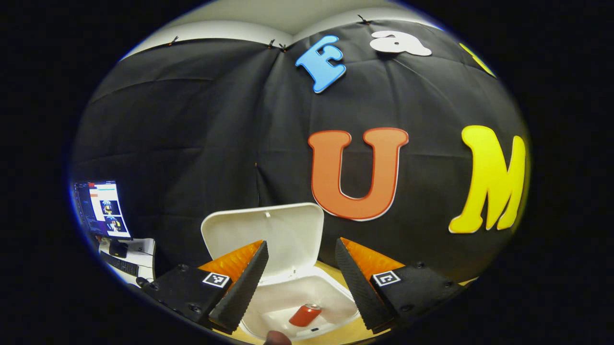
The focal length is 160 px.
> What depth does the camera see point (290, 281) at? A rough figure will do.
The depth is 24 centimeters.
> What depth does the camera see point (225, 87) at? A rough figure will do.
The depth is 53 centimeters.
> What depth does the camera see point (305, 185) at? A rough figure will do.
The depth is 54 centimeters.
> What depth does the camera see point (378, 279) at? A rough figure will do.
The depth is 6 centimeters.
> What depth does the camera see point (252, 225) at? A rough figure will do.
The depth is 19 centimeters.
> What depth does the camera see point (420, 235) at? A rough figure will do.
The depth is 29 centimeters.
